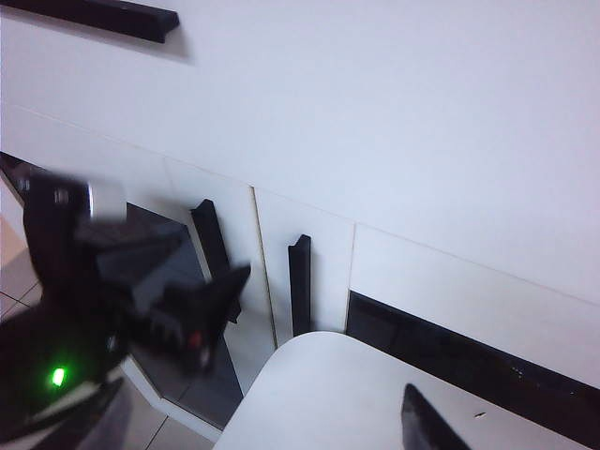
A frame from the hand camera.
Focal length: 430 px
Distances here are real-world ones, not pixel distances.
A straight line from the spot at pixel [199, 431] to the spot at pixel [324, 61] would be 1026 millimetres long.
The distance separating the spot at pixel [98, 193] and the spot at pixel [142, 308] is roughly 70 millimetres.
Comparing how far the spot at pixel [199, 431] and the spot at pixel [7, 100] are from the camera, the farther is the spot at pixel [199, 431].
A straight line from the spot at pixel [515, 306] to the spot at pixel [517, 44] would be 144 millimetres long.
